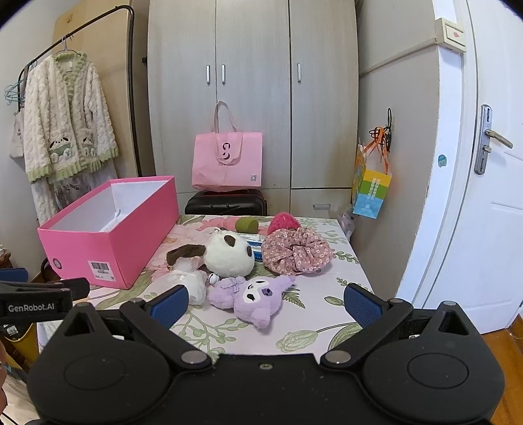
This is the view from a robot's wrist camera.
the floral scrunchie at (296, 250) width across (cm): 7
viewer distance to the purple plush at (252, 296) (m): 0.30
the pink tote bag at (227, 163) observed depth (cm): 103
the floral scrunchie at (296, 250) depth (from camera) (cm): 38
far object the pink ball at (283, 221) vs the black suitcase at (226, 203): black suitcase
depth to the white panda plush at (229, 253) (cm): 35
